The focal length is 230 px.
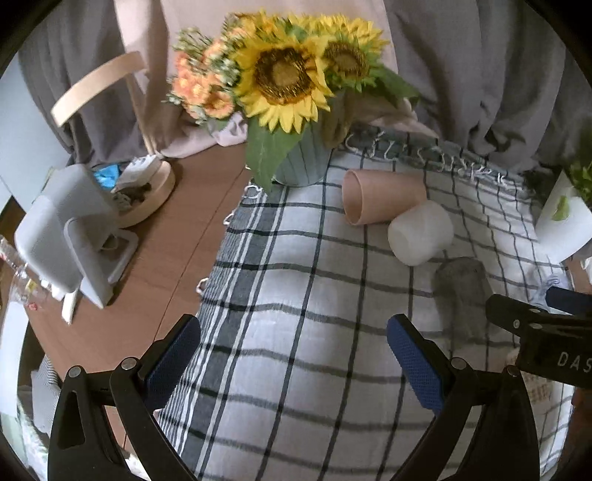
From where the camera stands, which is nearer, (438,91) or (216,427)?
(216,427)

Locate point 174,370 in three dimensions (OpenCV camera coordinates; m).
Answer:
(-0.049, 0.049, 0.074)

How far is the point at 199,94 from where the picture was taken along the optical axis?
155 millimetres

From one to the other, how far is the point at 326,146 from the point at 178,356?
0.304 meters

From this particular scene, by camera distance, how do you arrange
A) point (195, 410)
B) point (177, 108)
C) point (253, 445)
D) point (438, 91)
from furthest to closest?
1. point (177, 108)
2. point (438, 91)
3. point (195, 410)
4. point (253, 445)

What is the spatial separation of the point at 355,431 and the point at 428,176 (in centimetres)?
41.0

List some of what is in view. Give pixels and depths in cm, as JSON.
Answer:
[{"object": "pink cup", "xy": [381, 196], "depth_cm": 25.1}, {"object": "white cup", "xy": [421, 233], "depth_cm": 22.2}, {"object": "sunflower vase", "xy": [300, 159], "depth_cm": 30.2}]

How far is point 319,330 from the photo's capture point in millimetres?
229

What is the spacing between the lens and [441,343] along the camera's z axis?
20.2cm

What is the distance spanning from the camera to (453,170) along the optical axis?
0.350 meters

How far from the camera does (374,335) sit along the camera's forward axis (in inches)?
8.65

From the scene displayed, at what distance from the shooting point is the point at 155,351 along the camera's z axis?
0.071 metres

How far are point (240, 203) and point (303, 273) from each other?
0.160 meters

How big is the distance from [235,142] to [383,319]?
461mm

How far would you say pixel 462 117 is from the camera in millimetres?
274

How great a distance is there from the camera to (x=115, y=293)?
10.97 inches

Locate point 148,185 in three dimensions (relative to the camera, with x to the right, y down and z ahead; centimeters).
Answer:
(-27.6, -12.6, 35.8)

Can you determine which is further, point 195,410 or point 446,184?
point 446,184
